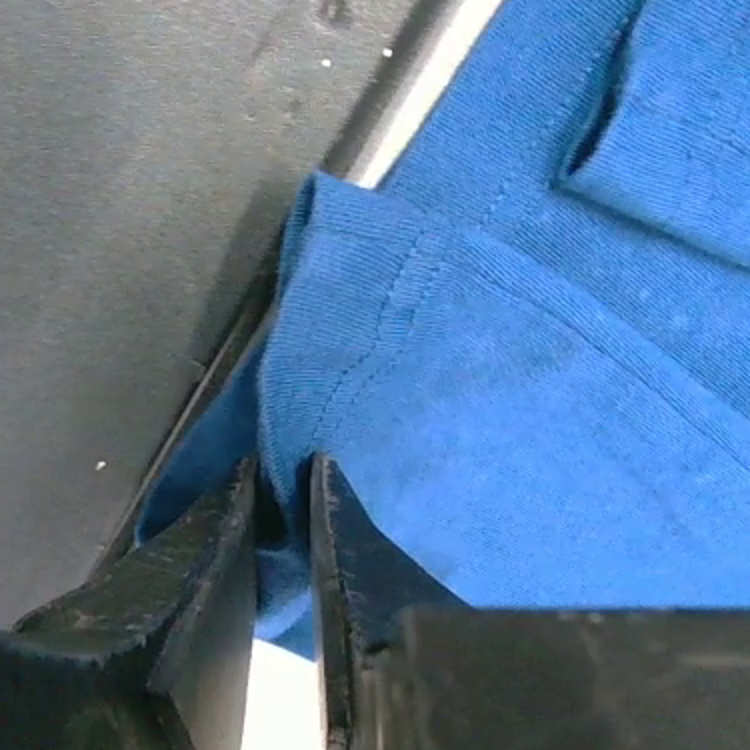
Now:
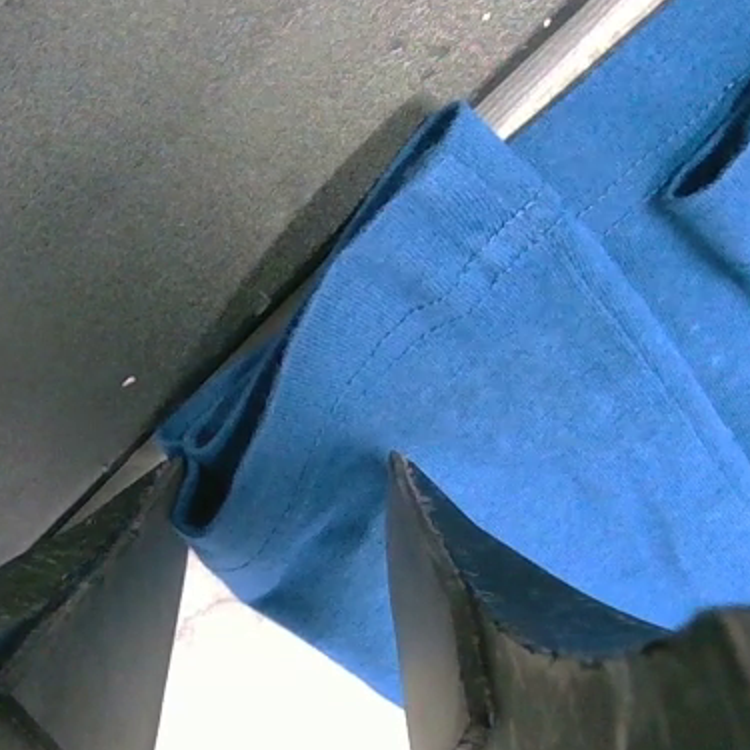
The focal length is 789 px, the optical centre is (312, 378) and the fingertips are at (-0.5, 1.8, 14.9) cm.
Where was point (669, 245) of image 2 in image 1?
[586, 220]
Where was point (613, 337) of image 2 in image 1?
[544, 326]
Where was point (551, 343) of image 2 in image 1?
[485, 344]
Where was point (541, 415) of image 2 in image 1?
[496, 414]
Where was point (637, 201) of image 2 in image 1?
[536, 189]
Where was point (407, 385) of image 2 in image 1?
[361, 423]
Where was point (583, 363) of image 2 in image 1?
[523, 357]
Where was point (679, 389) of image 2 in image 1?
[632, 360]
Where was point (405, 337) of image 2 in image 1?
[347, 393]
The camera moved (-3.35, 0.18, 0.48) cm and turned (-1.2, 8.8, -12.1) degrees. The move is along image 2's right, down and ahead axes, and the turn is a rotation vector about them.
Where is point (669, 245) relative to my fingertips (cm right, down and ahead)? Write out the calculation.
In image 1: (586, 220)
Lens distortion: small
With the camera's turn undone = (586, 220) rotated by (1.2, -8.8, 12.1) degrees = (485, 256)
Disparity in x = 485 − 669 = -184 px
Pixels from centre = 485 − 312 = 173 px
Depth = (focal length × move right − pixels from centre × move ahead) / disparity = (789 × (-3.35) − 173 × 0.48) / (-184) = (-2643.15 − 83.04) / (-184) = -2726.19 / (-184) = 14.8 cm
Right of the camera = (x − centre x) × depth / focal length = (669 − 312) × 14.8 / 789 = 6.7 cm
Down from the camera = (y − centre y) × depth / focal length = (245 − 378) × 14.8 / 789 = -2.5 cm
Offset = (right, down, depth) − fingertips = (6.7, -2.5, 14.8) − (-0.5, 1.8, 14.9) = (7.2, -4.3, -0.1) cm
Between the fingers? no
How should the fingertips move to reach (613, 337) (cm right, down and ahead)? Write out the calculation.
In image 1: (544, 326)
Lens distortion: small
With the camera's turn undone = (544, 326) rotated by (1.2, -8.8, 12.1) degrees = (425, 347)
Disparity in x = 425 − 613 = -188 px
Pixels from centre = 425 − 312 = 113 px
Depth = (focal length × move right − pixels from centre × move ahead) / disparity = (789 × (-3.35) − 113 × 0.48) / (-188) = (-2643.15 − 54.24) / (-188) = -2697.39 / (-188) = 14.3 cm
Right of the camera = (x − centre x) × depth / focal length = (613 − 312) × 14.3 / 789 = 5.5 cm
Down from the camera = (y − centre y) × depth / focal length = (337 − 378) × 14.3 / 789 = -0.7 cm
Offset = (right, down, depth) − fingertips = (5.5, -0.7, 14.3) − (-0.5, 1.8, 14.9) = (6.0, -2.5, -0.6) cm
Between the fingers? no
